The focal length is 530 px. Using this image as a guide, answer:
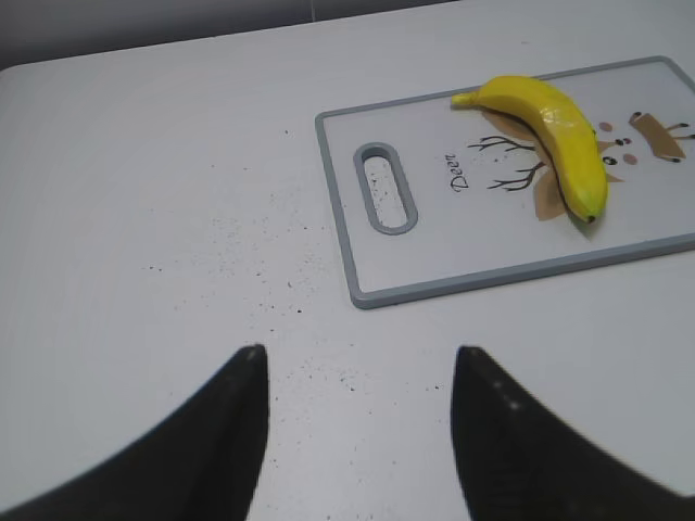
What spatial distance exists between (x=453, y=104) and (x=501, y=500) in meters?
0.47

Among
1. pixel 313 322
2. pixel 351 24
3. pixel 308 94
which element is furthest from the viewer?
pixel 351 24

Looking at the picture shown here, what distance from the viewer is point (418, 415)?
0.34 meters

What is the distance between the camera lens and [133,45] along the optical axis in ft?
2.21

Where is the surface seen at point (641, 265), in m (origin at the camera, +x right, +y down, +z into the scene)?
(0.214, 0.015, 0.397)

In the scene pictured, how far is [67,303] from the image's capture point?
1.358 ft

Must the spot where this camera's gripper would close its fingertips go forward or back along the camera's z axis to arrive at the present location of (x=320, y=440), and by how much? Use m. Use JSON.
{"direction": "forward", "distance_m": 0.215}

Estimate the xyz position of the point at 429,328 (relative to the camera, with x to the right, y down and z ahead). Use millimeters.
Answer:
(56, 59, 377)

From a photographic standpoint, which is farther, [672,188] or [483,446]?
[672,188]

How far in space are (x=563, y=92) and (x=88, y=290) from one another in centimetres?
42.5

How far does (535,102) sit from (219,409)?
441mm

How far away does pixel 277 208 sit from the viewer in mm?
459

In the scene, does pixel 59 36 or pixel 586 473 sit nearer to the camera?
pixel 586 473

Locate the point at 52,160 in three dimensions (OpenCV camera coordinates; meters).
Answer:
(-0.288, -0.082, 0.519)

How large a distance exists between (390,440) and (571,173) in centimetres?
24.3

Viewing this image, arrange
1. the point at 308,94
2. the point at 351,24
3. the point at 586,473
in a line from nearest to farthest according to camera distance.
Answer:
the point at 586,473
the point at 308,94
the point at 351,24

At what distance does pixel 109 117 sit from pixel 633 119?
1.667 ft

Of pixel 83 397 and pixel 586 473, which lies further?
pixel 83 397

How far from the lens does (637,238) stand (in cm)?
40.5

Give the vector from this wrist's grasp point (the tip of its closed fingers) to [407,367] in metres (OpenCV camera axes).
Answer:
(0.036, 0.050, 0.241)

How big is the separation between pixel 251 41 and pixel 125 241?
0.30 m

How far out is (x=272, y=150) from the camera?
1.660ft

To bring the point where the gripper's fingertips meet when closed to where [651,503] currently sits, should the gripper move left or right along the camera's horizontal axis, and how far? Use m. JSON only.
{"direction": "right", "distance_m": 0.034}

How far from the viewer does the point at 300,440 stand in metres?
0.34

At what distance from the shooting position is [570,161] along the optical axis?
419mm

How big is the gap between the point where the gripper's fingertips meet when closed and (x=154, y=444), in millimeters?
52

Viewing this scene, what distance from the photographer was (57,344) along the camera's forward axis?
0.39 meters
